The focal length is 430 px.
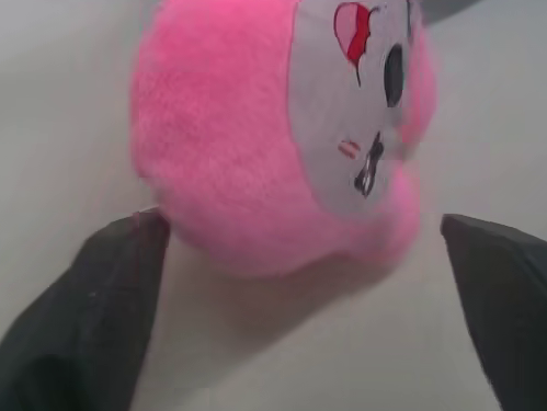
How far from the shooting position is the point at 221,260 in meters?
0.091

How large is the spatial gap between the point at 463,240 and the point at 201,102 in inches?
2.45

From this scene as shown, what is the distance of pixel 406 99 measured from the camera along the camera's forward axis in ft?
0.406

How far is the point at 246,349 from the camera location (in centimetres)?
12.4

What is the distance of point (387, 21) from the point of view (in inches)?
4.29

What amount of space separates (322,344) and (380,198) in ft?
0.151

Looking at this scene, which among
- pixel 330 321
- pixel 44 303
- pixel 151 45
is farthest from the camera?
pixel 330 321

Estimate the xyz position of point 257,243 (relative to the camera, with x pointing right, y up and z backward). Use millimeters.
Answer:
(-3, -8, -88)

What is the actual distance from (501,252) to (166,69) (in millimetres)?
72

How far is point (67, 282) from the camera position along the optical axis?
0.067 metres

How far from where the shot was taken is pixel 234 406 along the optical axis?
0.116 meters

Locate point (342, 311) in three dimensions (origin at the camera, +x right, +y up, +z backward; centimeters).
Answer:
(2.1, -3.2, -13.0)

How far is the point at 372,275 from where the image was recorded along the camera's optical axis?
0.134m

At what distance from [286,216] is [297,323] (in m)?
0.052

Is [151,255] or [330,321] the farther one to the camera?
[330,321]

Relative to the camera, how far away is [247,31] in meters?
0.083

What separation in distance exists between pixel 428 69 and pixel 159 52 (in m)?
0.088

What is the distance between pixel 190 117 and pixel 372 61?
50mm

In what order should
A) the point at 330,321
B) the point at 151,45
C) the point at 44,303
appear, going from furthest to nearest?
the point at 330,321
the point at 151,45
the point at 44,303

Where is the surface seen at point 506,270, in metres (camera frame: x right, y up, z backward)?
(0.041, -0.011, -0.075)

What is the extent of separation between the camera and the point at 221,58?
83mm

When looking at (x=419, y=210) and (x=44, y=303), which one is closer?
(x=44, y=303)

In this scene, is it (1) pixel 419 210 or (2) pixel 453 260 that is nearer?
(2) pixel 453 260
